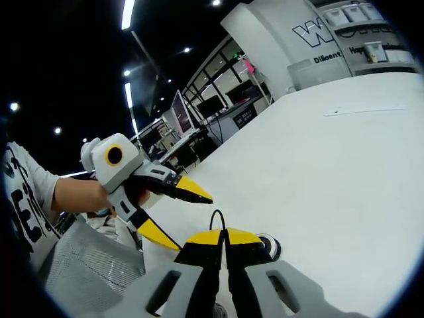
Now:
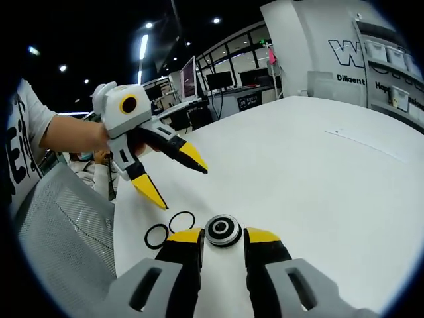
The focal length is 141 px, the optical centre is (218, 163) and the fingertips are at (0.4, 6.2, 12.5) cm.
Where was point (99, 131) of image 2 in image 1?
[99, 188]
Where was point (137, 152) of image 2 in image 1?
[141, 199]
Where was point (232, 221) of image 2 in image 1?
[268, 238]
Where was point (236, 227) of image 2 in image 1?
[273, 243]
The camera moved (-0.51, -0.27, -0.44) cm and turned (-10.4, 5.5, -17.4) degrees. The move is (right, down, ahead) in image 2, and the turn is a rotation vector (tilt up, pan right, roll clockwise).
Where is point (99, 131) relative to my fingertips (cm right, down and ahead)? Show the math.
Match in image 1: (99, 188)
Lens distortion: too large to triangulate
Estimated depth ≈ 16.7 cm
Right of the camera ≈ -19.7 cm
Down from the camera ≈ -5.3 cm
Offset = (right, down, depth) − fingertips = (-19.7, -5.3, 16.7) − (0.4, 6.2, 12.5) = (-20.1, -11.5, 4.2) cm
Would the fingertips close on that exact spot? no
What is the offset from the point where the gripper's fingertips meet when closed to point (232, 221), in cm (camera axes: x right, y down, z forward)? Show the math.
Match in image 1: (268, 238)
Lens distortion: too large to triangulate
Estimated depth ≈ 15.7 cm
Right of the camera ≈ 1.7 cm
Down from the camera ≈ 7.0 cm
Offset = (right, down, depth) − fingertips = (1.7, 7.0, 15.7) − (0.4, 6.2, 12.5) = (1.3, 0.8, 3.2) cm
Would the fingertips close on that exact spot? no
